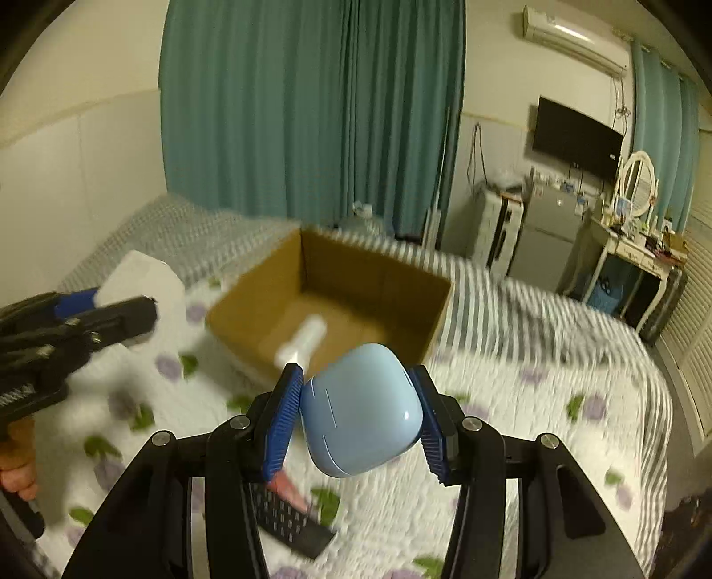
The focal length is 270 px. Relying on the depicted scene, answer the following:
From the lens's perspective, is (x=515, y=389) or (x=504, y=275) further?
(x=504, y=275)

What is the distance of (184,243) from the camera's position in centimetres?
55.6

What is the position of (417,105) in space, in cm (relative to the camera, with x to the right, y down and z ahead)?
(47.2, -149.2, 169.2)

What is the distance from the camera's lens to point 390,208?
226.8 centimetres

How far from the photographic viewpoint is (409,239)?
2.361 metres

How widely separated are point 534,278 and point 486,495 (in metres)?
1.985

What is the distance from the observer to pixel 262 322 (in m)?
0.360

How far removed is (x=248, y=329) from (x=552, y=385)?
1.395 feet

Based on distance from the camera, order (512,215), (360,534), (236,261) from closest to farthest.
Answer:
(360,534), (236,261), (512,215)

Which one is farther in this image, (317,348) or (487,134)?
(487,134)

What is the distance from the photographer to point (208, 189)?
1096 millimetres

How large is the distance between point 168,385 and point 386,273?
1.079ft

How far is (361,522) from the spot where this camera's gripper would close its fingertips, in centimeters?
20.3

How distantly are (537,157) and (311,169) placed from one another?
1.668 meters

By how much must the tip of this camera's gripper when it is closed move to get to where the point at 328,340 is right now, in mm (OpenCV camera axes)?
(-40, 21, 251)

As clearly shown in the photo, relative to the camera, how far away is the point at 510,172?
5.242 feet

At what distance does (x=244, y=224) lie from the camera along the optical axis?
2.203ft

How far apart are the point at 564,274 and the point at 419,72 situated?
1930 millimetres

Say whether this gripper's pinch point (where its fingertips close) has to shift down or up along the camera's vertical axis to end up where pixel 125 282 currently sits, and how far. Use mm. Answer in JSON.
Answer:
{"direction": "up", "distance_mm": 46}

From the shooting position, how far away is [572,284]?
5.540 feet

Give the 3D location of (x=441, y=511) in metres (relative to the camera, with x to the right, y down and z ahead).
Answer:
(0.087, 0.217, 0.210)

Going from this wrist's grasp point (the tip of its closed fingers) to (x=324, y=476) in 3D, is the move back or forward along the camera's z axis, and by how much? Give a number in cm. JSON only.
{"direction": "forward", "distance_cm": 12.7}

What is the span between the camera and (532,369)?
0.327 metres

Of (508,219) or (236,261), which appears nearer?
(236,261)

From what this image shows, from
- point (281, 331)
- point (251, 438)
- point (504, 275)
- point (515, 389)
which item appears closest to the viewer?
point (251, 438)

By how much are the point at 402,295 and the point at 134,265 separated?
1.044ft

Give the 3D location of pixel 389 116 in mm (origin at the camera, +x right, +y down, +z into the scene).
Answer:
(263, -1464, 1832)
